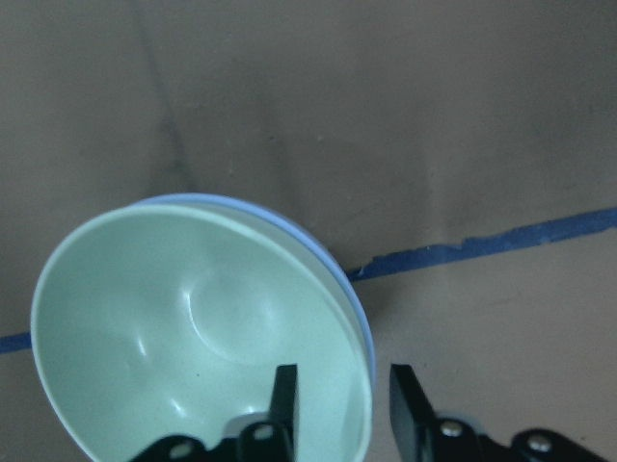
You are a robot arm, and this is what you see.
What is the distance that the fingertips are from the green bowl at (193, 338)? 95 mm
